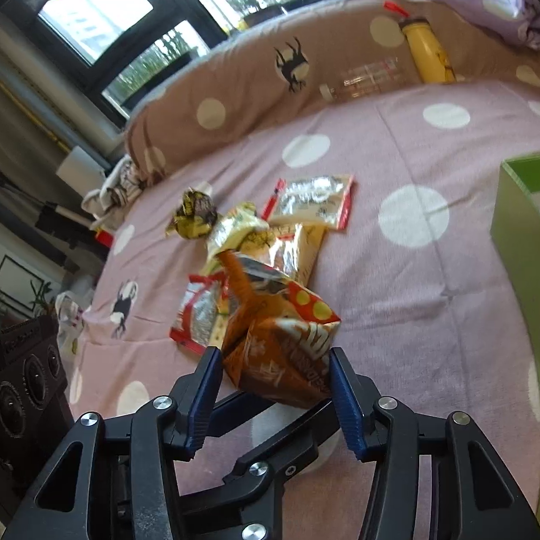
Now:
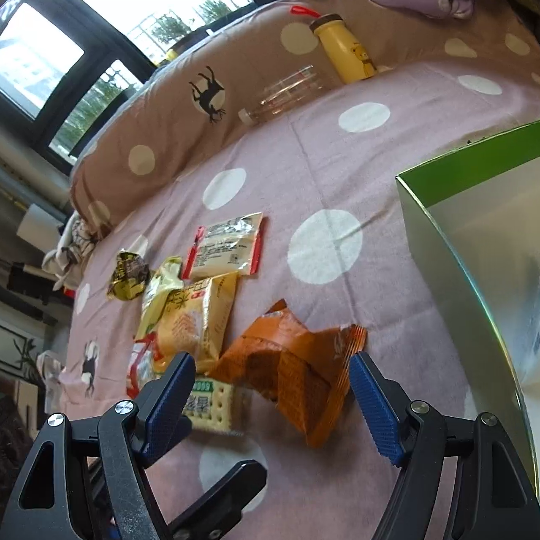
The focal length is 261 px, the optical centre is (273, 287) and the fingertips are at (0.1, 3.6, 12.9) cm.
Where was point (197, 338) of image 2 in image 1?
[287, 277]
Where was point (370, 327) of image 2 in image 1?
[456, 291]
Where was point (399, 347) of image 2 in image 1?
[480, 313]
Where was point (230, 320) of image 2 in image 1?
[315, 269]
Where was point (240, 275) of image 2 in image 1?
[327, 228]
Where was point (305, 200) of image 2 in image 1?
[394, 174]
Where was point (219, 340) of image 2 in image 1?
[305, 285]
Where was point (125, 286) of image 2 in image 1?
[188, 225]
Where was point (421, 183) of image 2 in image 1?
[526, 172]
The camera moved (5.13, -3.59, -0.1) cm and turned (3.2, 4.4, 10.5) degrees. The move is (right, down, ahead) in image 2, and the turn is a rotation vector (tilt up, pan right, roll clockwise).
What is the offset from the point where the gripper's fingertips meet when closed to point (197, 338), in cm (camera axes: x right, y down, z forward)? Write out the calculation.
Match in image 1: (287, 277)
Lens distortion: small
Without the rotation = (287, 277) rotated by (-3.2, -4.4, -10.5) degrees = (266, 291)
Disparity in x = 266 - 197 = 69 px
Pixels from centre = 266 - 273 = -7 px
Depth = (focal length * move right - pixels from centre * move ahead) / disparity = (261 * 5.13 - (-7) * (-0.1)) / 69 = (1338.93 - 0.7) / 69 = 1338.23 / 69 = 19.4 cm
Right of the camera ~ -5.8 cm
Down from the camera ~ 4.0 cm
Offset = (right, down, depth) - fingertips = (-5.8, 4.0, 19.4) - (0.1, 3.6, 12.9) = (-5.9, 0.4, 6.5) cm
Is that point where the fingertips would close? no
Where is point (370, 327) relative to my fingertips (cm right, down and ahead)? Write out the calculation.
Match in image 1: (456, 291)
Lens distortion: too large to triangulate
Estimated depth ~ 15.7 cm
Right of the camera ~ 6.2 cm
Down from the camera ~ 2.6 cm
Offset = (right, down, depth) - fingertips = (6.2, 2.6, 15.7) - (0.1, 3.6, 12.9) = (6.1, -1.0, 2.8) cm
Is that point where the fingertips would close? no
